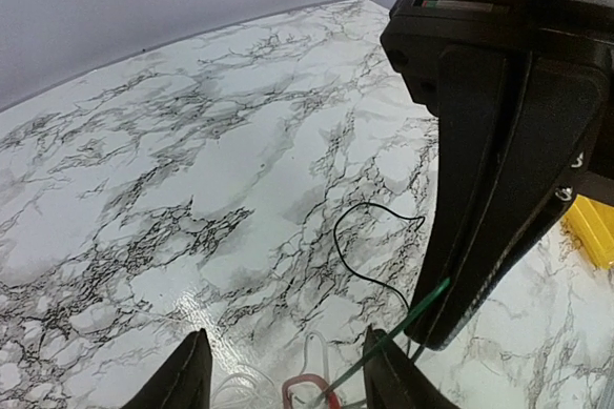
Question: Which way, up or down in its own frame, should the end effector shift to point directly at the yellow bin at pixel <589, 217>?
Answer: Down.

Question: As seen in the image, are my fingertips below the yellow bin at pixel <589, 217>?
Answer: Yes.

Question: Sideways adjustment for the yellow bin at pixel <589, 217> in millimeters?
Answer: 348 mm to the right.

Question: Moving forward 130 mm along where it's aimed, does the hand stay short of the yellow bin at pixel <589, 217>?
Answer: Yes.

